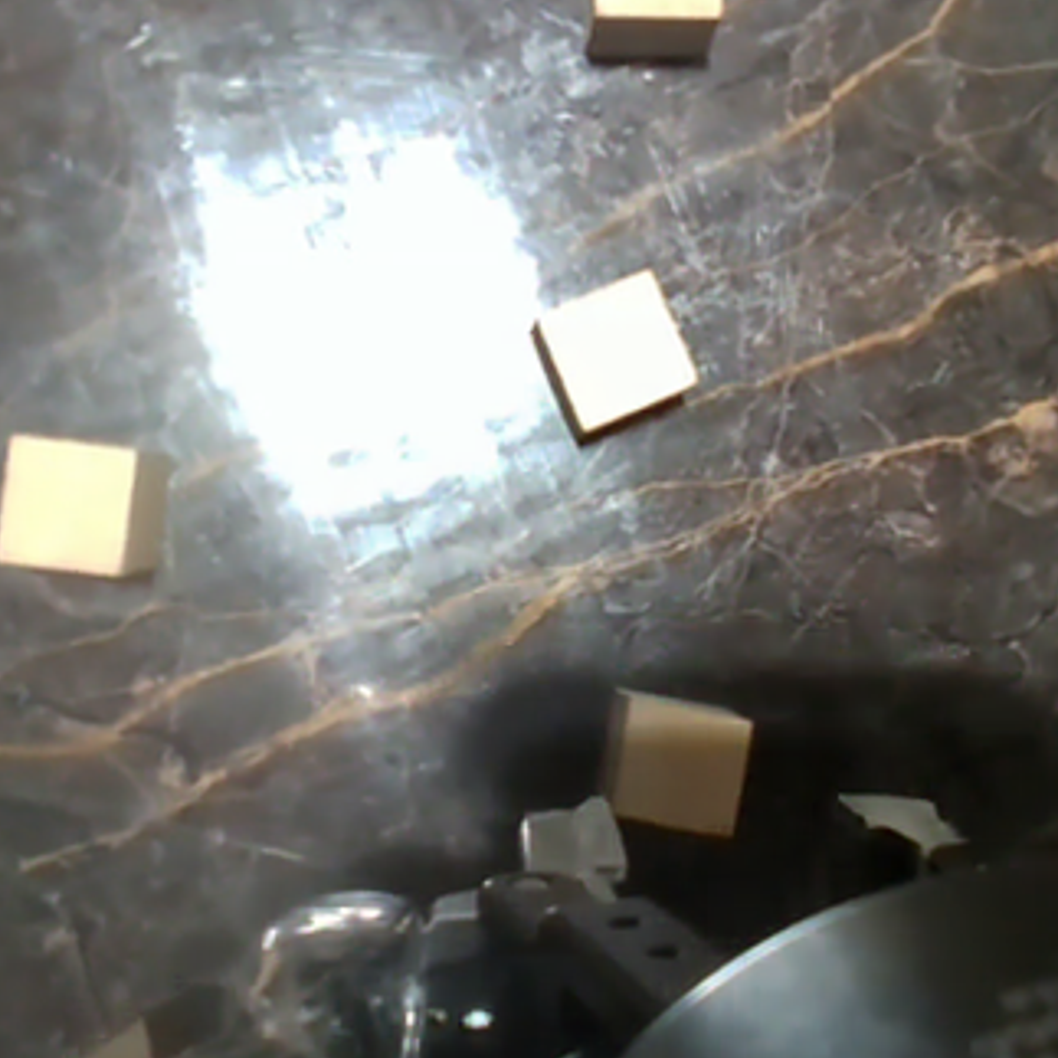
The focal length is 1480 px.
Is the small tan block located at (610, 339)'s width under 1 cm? No.
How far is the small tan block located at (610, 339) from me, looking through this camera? ~22.9 cm.
